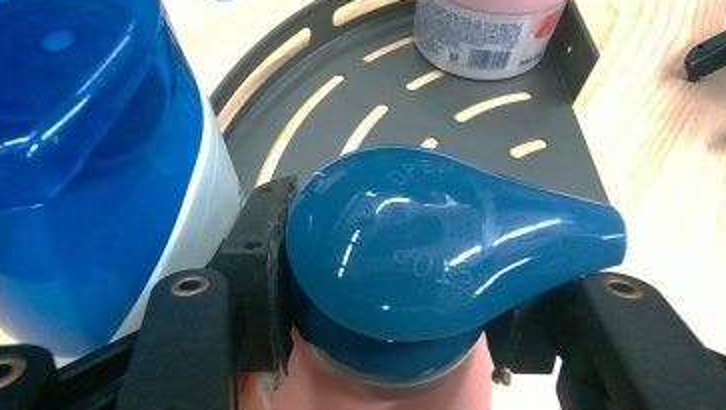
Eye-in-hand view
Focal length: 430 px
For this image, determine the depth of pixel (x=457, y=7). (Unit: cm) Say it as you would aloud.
twenty-five centimetres

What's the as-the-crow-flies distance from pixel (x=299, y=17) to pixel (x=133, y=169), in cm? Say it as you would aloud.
twenty-four centimetres

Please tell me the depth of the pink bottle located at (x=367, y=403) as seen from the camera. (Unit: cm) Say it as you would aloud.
nine centimetres

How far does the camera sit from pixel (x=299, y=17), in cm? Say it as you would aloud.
twenty-seven centimetres

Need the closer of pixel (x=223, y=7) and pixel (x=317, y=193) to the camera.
pixel (x=317, y=193)

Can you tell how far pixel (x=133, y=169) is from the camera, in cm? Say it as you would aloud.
six centimetres

